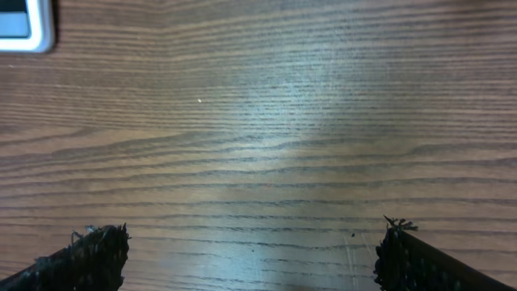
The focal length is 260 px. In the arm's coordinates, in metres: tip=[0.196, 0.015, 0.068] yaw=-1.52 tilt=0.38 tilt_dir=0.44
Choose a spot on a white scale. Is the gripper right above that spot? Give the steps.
White scale: at (26, 14)
Going straight down, the gripper lands at: (274, 189)
Offset right in the picture ≈ -0.169 m
Offset up in the picture ≈ 0.115 m
Picture right, in the arm's axes = (cos(yaw), sin(yaw)) = (cos(-1.52), sin(-1.52)) = (0.051, -0.999)
Picture up, in the arm's axes = (-sin(yaw), cos(yaw)) = (0.999, 0.051)
Move = offset right × picture right + offset up × picture up = -0.169 × (0.051, -0.999) + 0.115 × (0.999, 0.051) = (0.106, 0.175) m
New position = tip + move = (0.196, 0.015) + (0.106, 0.175) = (0.302, 0.190) m
Distance to move = √(0.106² + 0.175²) = 0.205 m
Lined up (within 0.02 m)? 0.205 ≥ 0.02, so no
